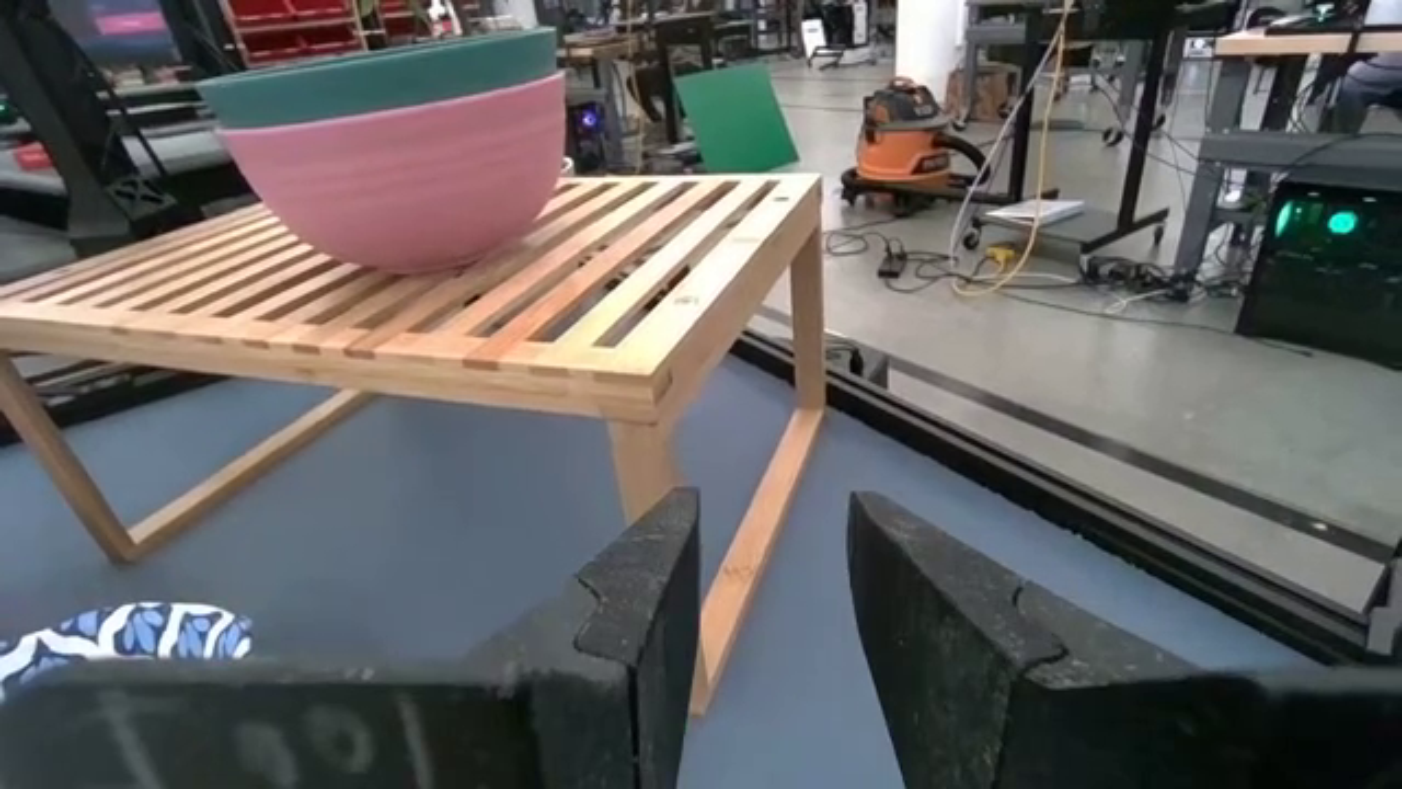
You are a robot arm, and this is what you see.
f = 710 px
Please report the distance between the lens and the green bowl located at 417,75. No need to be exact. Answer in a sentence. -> In camera coordinates, the green bowl located at 417,75 has a depth of 27 centimetres.
